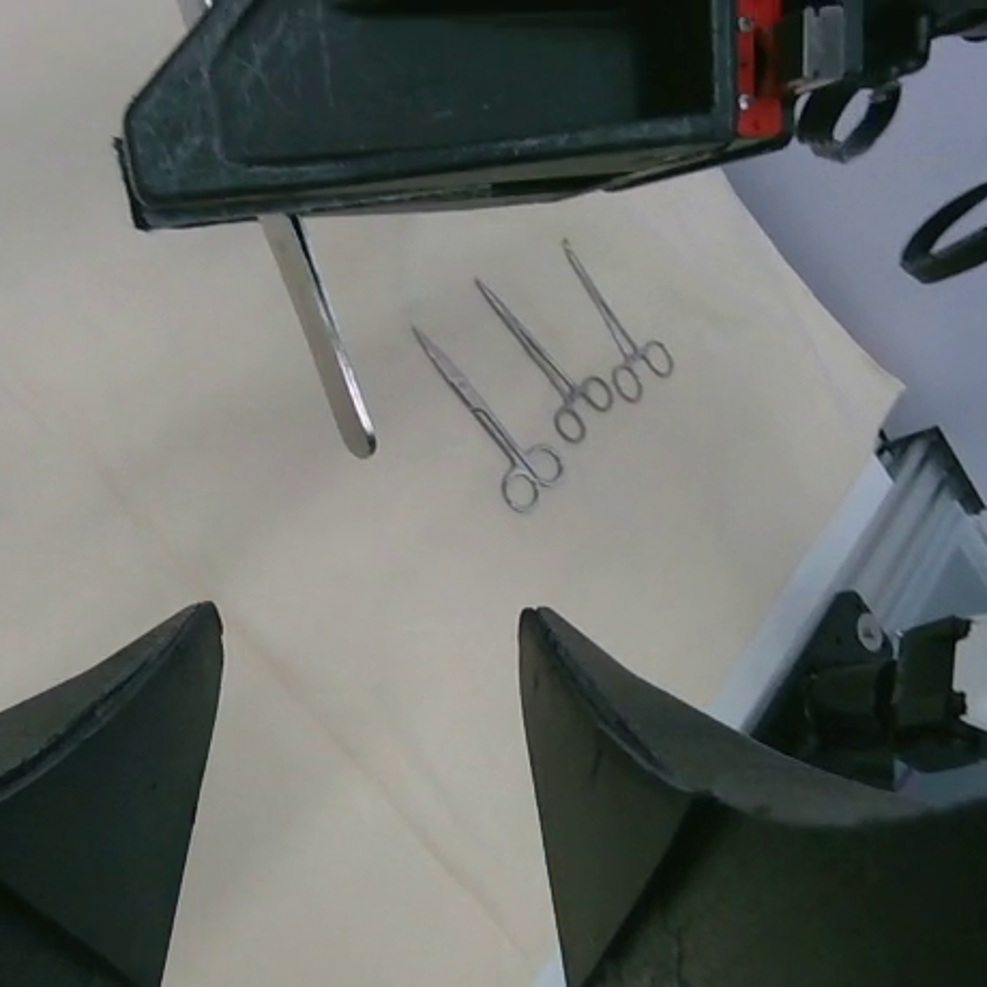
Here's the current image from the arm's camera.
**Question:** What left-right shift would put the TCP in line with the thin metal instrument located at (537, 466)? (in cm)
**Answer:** 8.9 centimeters to the right.

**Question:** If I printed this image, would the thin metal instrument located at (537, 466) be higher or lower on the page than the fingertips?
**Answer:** In the image, the thin metal instrument located at (537, 466) appears higher than the fingertips.

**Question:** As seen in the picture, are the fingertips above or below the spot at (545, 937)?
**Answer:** The fingertips appear above the spot at (545, 937) in the picture.

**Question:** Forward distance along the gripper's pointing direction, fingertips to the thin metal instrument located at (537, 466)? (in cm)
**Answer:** 29.5 centimeters from the fingertips.

